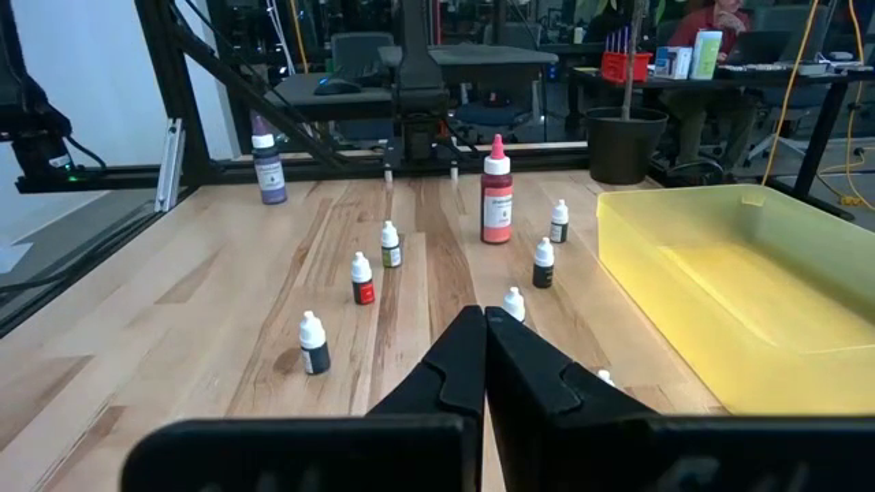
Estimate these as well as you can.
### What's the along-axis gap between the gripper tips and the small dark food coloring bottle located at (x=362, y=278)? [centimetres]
26.8 centimetres

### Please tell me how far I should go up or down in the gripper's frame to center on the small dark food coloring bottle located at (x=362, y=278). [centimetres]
11.0 centimetres down

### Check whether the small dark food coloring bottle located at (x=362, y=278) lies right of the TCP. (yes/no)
No

